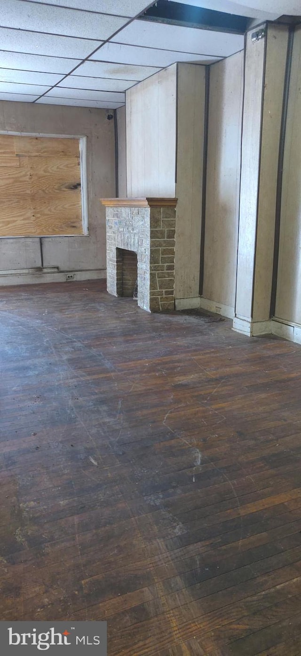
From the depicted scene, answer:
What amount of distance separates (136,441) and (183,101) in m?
4.14

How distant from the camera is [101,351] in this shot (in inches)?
162

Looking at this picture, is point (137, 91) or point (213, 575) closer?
point (213, 575)

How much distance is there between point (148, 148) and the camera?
233 inches

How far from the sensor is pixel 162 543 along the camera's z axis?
1828 millimetres

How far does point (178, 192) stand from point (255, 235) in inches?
54.2

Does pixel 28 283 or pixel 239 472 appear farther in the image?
pixel 28 283

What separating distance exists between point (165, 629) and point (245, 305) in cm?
351

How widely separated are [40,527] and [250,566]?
0.85 m

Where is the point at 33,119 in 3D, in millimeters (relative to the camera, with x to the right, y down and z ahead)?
(-1828, -3250, 7191)

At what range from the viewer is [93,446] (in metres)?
2.56

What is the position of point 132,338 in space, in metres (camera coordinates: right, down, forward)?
(-0.18, 0.10, 4.52)

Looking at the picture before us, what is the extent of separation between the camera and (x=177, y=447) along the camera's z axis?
2.54 metres

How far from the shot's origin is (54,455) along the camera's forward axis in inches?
97.0

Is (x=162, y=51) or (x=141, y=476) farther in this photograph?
(x=162, y=51)

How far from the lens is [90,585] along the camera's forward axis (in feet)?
5.31

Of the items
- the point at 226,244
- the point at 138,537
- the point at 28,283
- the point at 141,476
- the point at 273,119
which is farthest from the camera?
the point at 28,283

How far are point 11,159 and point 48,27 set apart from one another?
3.59 m

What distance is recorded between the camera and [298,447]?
8.31 feet

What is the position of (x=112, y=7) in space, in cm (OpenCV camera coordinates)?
(-29, -245, 353)

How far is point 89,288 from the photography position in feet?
23.3

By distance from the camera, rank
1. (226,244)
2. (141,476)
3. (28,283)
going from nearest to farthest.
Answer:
(141,476)
(226,244)
(28,283)

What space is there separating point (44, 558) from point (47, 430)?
1.03 metres
